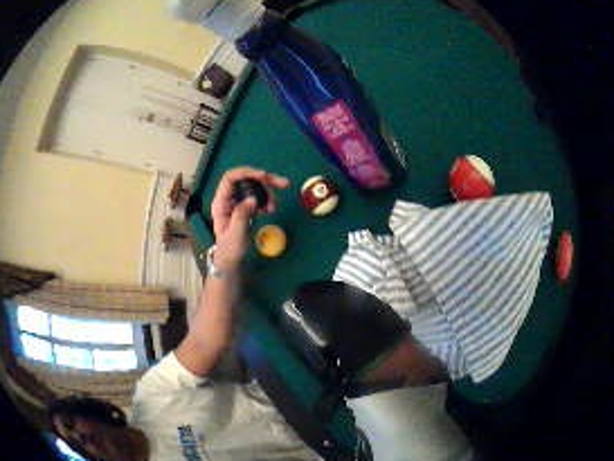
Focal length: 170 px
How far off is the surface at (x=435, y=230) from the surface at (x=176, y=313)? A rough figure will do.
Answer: Straight line: 281 centimetres.
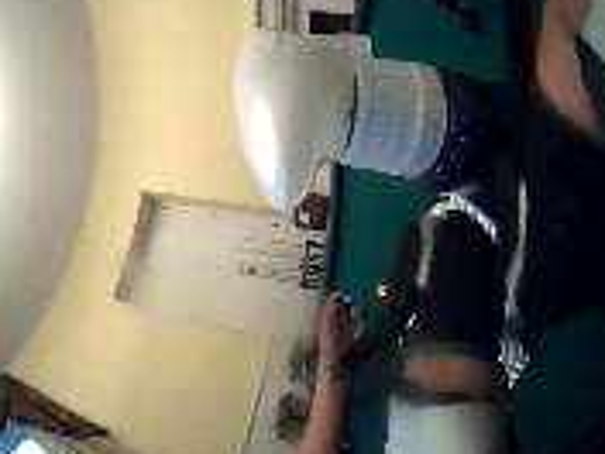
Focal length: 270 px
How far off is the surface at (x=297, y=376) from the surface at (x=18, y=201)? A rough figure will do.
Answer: Straight line: 356 centimetres.
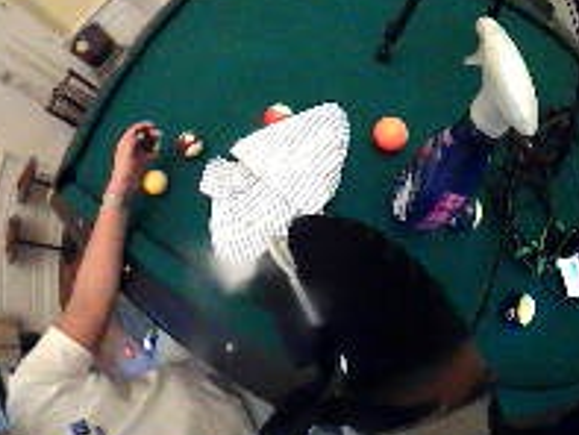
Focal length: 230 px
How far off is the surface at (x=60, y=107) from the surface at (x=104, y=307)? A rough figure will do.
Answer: Straight line: 264 centimetres.
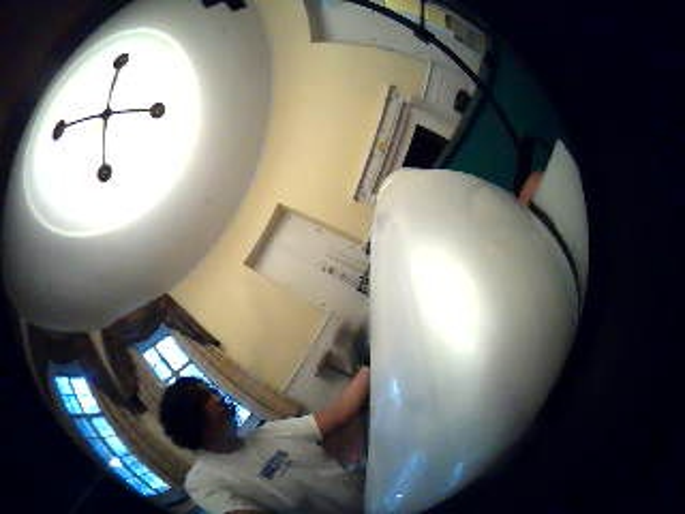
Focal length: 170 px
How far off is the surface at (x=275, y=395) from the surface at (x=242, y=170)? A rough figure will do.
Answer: Straight line: 406 centimetres.
